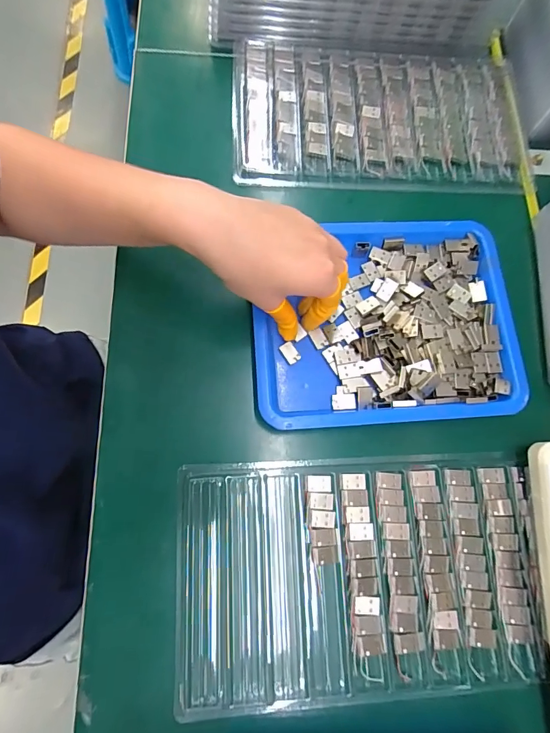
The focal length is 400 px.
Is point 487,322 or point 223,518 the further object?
point 487,322

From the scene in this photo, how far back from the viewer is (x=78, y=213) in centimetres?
27.1

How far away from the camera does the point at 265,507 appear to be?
30.7 cm

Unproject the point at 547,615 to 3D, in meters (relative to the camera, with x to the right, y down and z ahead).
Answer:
(0.196, 0.179, 0.288)

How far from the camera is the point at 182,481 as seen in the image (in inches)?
11.89

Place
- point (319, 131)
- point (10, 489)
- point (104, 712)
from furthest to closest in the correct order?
point (319, 131) → point (104, 712) → point (10, 489)

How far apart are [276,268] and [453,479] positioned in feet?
0.709

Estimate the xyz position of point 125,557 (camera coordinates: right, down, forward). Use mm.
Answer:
(-109, 140, 293)

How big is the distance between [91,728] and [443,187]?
0.518m

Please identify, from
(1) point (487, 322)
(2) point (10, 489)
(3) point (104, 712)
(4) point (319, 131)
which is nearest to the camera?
(2) point (10, 489)

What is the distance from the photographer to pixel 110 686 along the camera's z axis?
0.273 m

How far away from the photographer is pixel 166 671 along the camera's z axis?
27.9 cm

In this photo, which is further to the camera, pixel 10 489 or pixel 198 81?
pixel 198 81

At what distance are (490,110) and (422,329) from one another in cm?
25.8

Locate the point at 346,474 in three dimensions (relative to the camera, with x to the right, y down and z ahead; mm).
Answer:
(56, 84, 312)

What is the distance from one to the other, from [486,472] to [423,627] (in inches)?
4.92

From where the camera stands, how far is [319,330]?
341 millimetres

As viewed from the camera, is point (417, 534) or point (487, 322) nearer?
point (417, 534)

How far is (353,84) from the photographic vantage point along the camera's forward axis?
405mm

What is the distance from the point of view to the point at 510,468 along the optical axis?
0.323 meters

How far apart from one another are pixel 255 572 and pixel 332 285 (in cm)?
21.9

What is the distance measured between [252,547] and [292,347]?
0.159m

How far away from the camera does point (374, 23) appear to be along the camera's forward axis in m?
0.404
